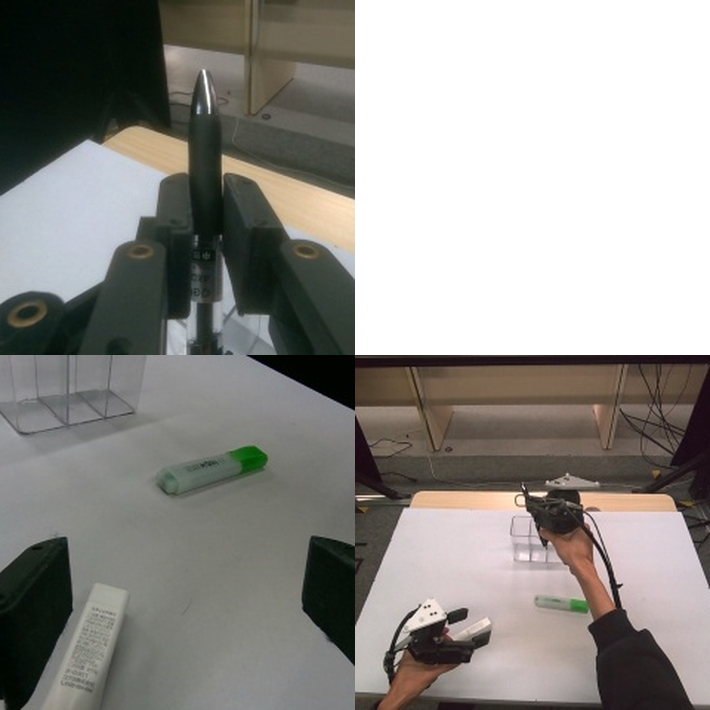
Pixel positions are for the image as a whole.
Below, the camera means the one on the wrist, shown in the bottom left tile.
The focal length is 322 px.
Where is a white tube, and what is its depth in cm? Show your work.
Position in the image: (88, 645)
Edge pixels: (69, 643), (109, 660)
Size in the image = √((109 - 69)² + (660 - 643)²) = 43 px
Real size ≈ 1.9 cm
Distance = focal length × real size / size in the image = 322 × 1.9 / 43 = 14.2 cm
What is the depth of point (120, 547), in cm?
20.9
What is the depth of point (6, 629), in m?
0.06
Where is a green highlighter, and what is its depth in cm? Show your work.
Position in the image: (212, 468)
Edge pixels: (208, 457), (215, 483)
Size in the image = √((215 - 208)² + (483 - 457)²) = 27 px
Real size ≈ 2.4 cm
Distance = focal length × real size / size in the image = 322 × 2.4 / 27 = 28.6 cm
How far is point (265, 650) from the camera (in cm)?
18.0
